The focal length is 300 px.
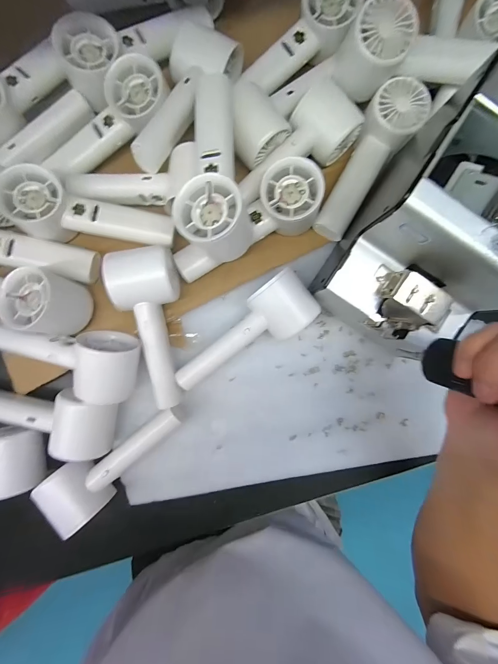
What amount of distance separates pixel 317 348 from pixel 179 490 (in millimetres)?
218

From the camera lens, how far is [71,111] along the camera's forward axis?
0.311m

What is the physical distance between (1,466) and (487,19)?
2.109 ft

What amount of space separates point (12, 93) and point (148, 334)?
0.895ft

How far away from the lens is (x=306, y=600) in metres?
0.289

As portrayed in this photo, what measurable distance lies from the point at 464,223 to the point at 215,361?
0.753 ft

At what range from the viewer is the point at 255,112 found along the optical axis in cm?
29.0

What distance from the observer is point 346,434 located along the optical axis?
0.341 meters

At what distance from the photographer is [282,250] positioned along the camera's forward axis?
13.22 inches

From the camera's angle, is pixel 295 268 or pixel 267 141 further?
pixel 295 268

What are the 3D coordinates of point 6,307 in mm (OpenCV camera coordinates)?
(-220, -22, 274)

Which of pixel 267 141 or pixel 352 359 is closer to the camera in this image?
pixel 267 141

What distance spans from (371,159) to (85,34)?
302mm

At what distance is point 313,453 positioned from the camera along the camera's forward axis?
336 millimetres

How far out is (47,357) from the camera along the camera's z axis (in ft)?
0.942

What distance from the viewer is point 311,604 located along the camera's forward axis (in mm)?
285

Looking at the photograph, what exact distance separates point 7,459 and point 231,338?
244mm

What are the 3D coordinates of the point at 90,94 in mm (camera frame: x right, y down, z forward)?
(-161, -240, 306)

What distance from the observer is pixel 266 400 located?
334 millimetres

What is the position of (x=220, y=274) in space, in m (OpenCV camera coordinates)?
(-0.031, -0.063, 0.329)
